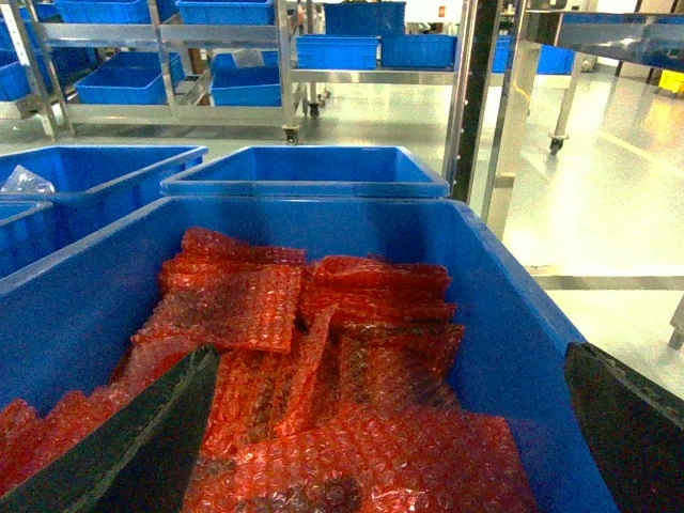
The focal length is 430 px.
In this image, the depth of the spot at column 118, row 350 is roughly 0.366 m.
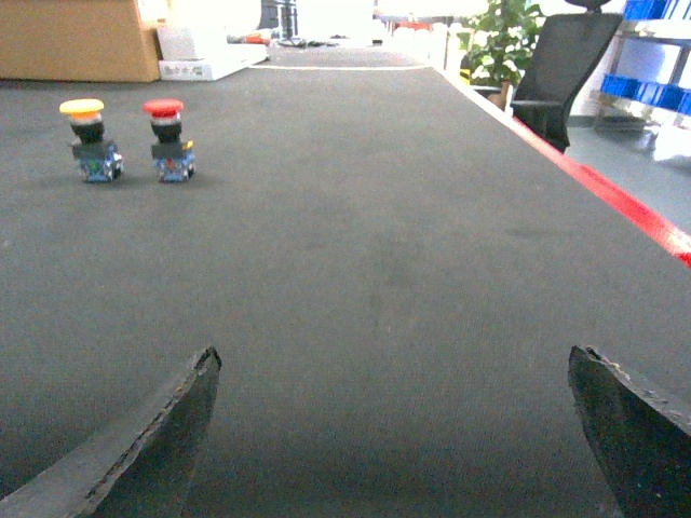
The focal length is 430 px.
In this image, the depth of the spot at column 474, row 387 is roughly 0.230 m.
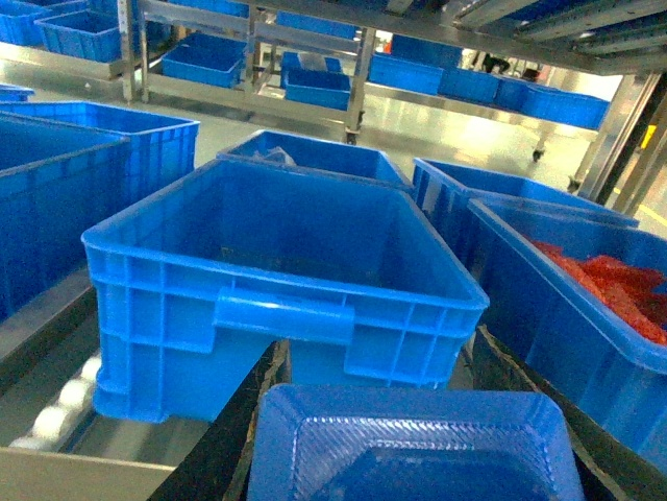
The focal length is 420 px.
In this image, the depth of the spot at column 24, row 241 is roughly 0.463 m.
